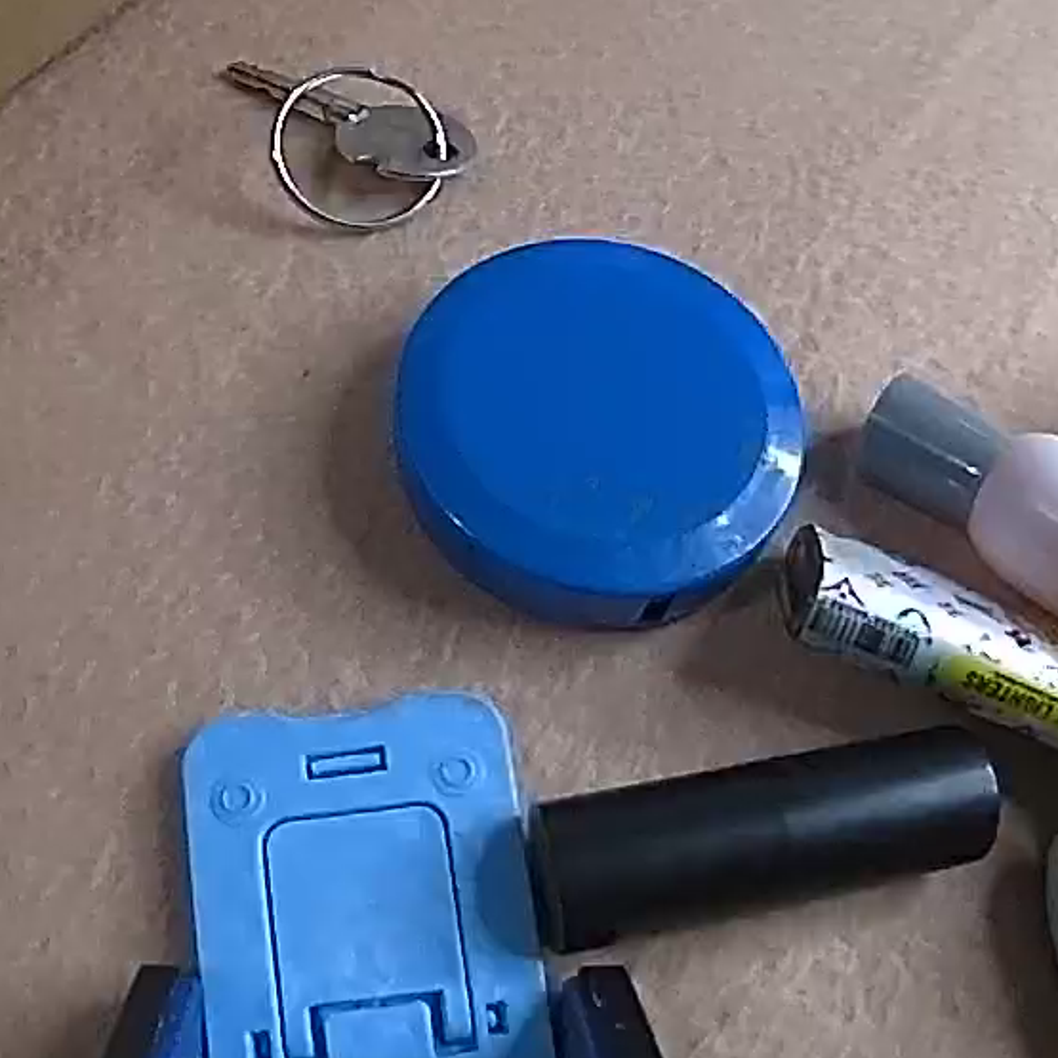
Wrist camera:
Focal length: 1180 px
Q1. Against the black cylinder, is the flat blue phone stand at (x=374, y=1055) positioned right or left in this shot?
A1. left

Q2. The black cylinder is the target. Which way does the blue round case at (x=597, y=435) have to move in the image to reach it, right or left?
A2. right

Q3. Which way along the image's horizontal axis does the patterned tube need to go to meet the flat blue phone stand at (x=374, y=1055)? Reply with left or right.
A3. left

